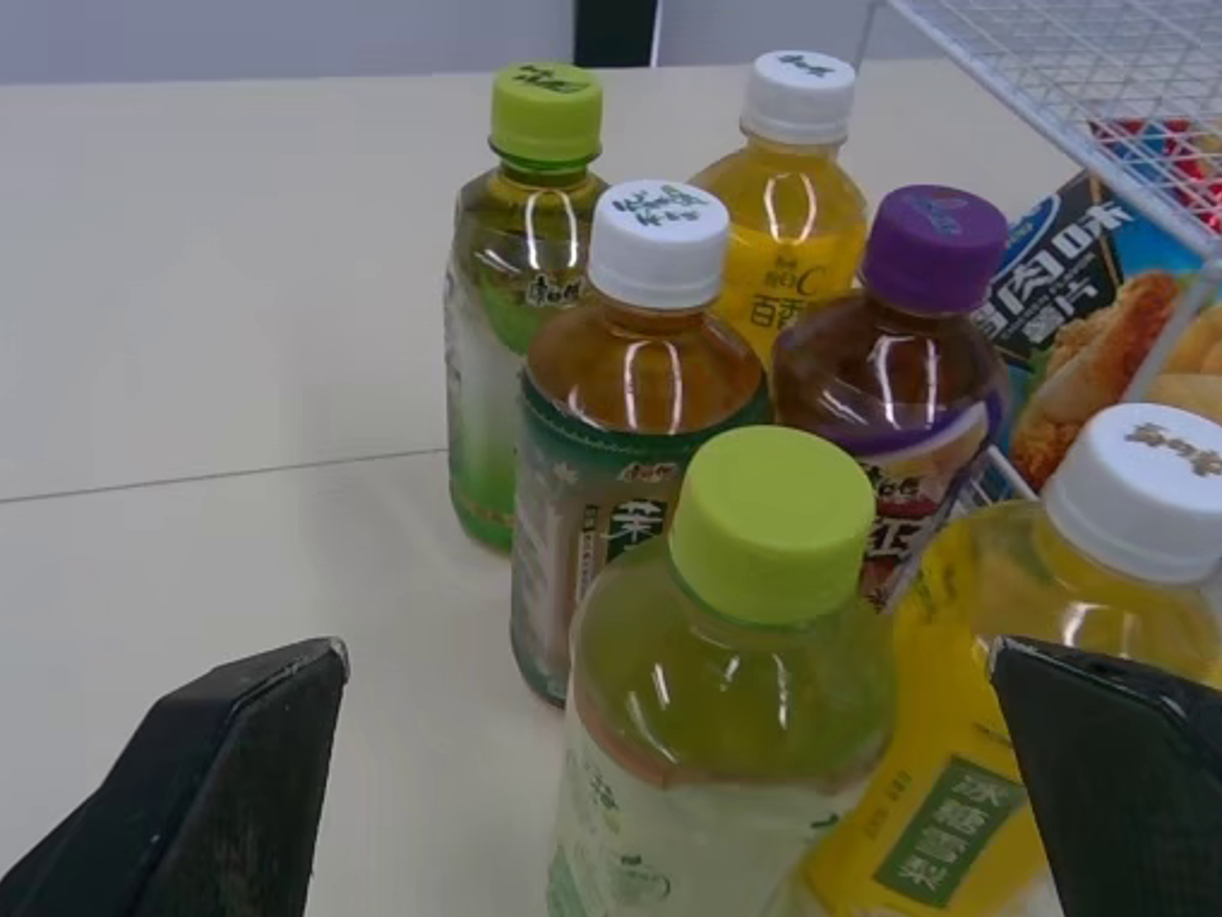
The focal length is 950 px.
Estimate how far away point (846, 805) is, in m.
0.168
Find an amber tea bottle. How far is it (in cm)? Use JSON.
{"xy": [637, 373], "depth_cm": 21.0}
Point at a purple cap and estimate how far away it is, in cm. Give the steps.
Pixel: (935, 241)
Edge pixels: (873, 229), (994, 270)
Span in pixels = sqrt((994 - 873)^2 + (270 - 229)^2) = 128 px
Physical span: about 2.8 cm
Depth = focal length * physical span / span in pixels = 950 * 2.8 / 128 = 20.8 cm
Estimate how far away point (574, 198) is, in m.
0.255
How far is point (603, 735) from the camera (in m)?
0.166
